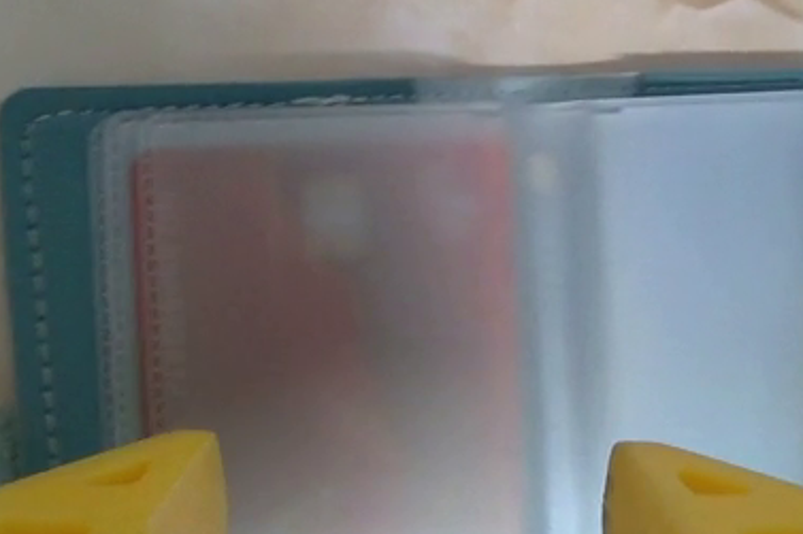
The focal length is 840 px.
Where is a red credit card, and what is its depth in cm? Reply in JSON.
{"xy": [320, 296], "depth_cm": 11.6}
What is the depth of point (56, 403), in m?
0.10
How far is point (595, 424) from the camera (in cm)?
13.4
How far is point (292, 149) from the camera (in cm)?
11.7
